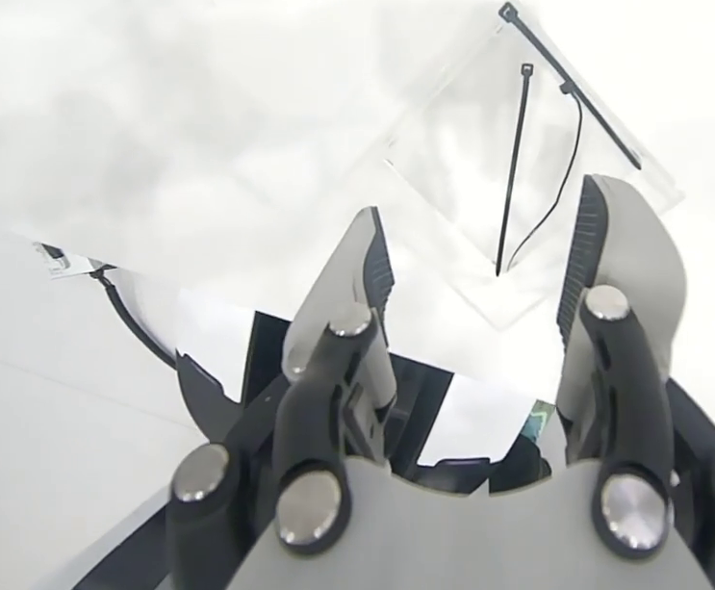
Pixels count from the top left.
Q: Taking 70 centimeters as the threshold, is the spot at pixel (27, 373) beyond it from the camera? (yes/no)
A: Yes
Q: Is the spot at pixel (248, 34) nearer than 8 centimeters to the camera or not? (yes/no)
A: No
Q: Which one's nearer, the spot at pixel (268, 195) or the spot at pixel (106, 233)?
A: The spot at pixel (268, 195)
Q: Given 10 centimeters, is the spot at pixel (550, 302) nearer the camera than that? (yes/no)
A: No
